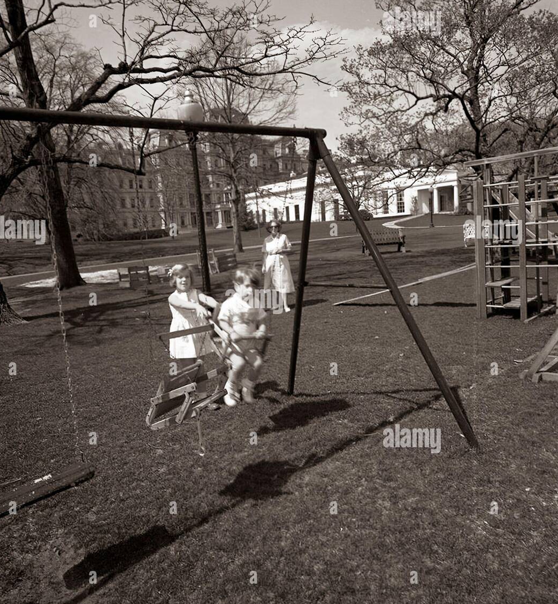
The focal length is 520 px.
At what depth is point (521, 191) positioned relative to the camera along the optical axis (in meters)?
10.7

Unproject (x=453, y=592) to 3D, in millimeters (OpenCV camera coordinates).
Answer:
(1090, 1813, 3249)

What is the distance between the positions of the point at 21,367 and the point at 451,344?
7992 mm

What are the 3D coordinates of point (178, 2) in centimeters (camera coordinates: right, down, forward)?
(-253, -750, 1337)

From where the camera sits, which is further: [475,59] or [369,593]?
[475,59]

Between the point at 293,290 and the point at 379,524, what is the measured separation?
1142 cm

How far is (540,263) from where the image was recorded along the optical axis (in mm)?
12254

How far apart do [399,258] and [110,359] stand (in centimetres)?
1906

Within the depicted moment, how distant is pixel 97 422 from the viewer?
21.5ft

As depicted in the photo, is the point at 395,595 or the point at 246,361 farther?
the point at 246,361

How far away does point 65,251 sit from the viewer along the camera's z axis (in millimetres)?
19858

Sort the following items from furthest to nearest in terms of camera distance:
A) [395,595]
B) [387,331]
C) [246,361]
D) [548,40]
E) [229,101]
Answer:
1. [229,101]
2. [548,40]
3. [387,331]
4. [246,361]
5. [395,595]

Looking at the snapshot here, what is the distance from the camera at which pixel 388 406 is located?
6.49 metres

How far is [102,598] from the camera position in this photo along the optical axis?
3341mm

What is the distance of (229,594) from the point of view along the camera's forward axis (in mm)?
3300

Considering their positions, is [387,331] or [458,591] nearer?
[458,591]

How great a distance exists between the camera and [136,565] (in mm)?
3653

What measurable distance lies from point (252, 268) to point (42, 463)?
120 inches

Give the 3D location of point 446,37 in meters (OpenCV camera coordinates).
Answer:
(5.01, -7.90, 16.33)

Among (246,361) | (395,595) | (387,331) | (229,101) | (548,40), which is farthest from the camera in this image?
(229,101)

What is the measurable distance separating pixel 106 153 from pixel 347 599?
20.7 meters

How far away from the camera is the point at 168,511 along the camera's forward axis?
4.35 metres

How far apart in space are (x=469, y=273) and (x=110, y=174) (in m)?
29.5
